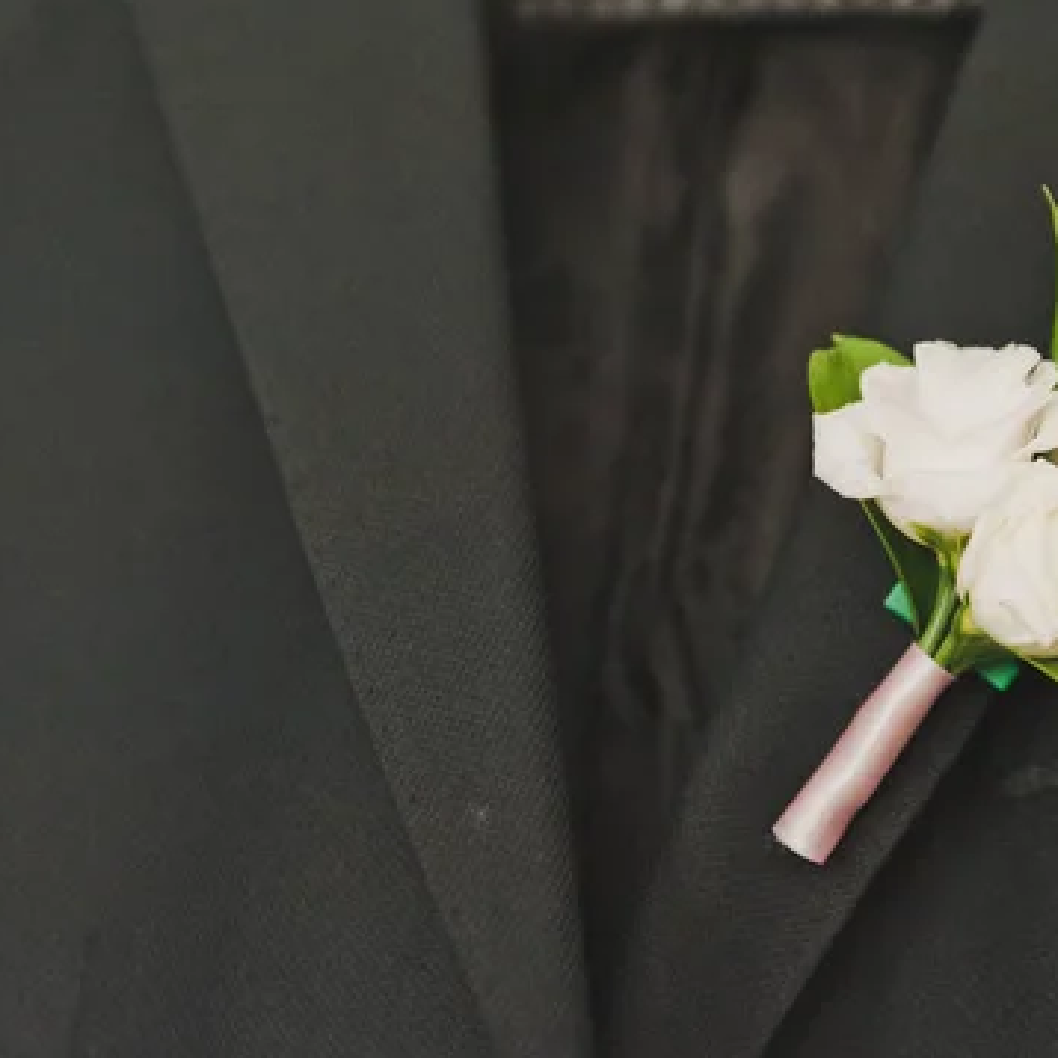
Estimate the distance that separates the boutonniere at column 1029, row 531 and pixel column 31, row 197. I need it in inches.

8.5 inches

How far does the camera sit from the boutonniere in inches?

16.3 inches

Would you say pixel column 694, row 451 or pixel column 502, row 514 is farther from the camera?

pixel column 694, row 451

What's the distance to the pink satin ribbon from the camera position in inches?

17.6 inches

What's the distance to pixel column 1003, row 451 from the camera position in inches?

16.6 inches

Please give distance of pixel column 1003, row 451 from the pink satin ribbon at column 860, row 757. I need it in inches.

2.6 inches

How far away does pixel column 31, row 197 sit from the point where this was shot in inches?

19.1 inches

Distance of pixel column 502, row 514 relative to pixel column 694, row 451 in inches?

4.0 inches

